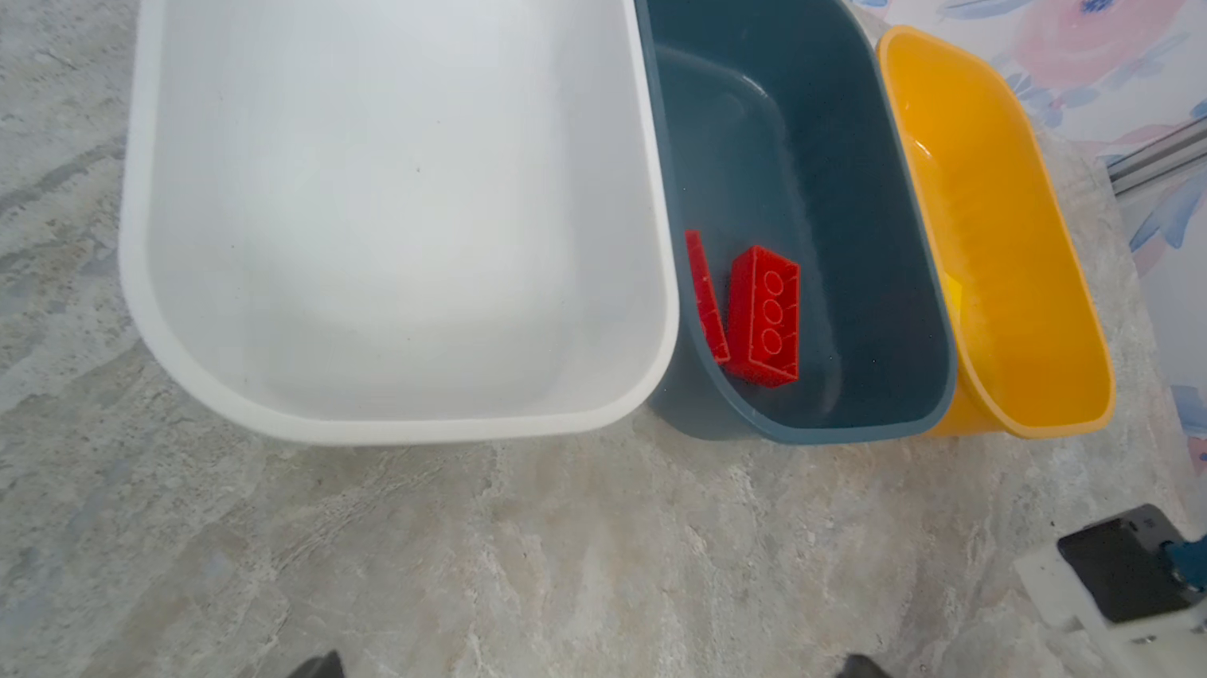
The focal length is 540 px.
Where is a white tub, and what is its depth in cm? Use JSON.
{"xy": [396, 241], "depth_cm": 22.4}
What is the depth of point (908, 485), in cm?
32.9
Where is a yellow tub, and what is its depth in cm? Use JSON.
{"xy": [1033, 357], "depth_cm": 37.3}
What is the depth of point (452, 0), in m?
0.264
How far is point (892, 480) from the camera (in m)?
0.323
